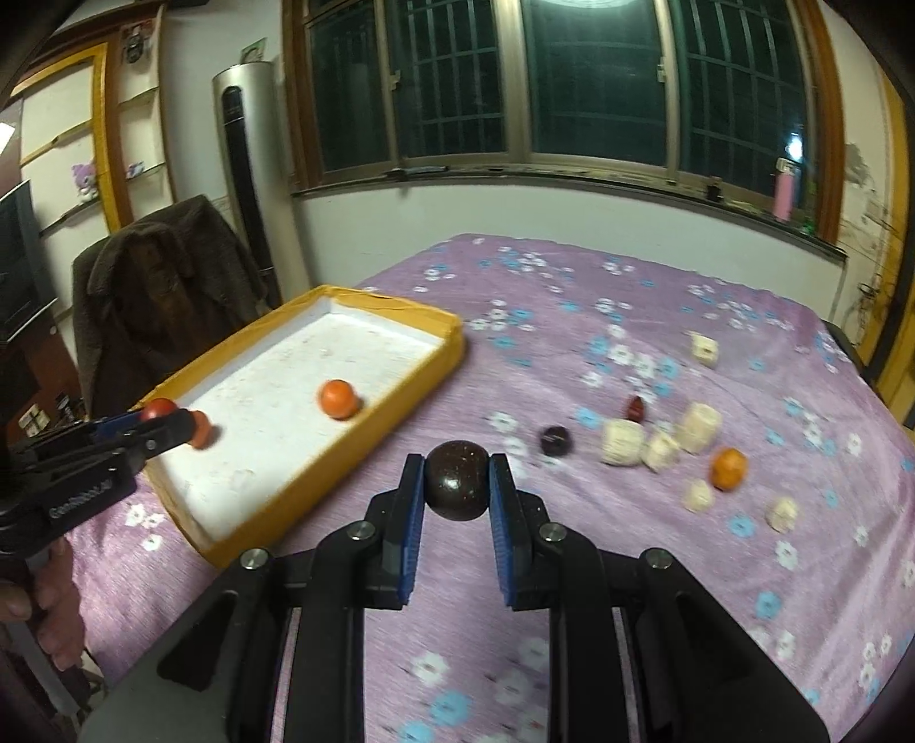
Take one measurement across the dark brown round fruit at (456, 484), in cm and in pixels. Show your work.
Real size: about 2.7 cm
Edge pixels: (456, 520), (457, 440)
Size in pixels = sqrt((457 - 456)^2 + (520 - 440)^2) = 80 px
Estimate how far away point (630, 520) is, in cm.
19.5
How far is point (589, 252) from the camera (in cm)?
60.3
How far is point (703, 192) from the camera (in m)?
0.86
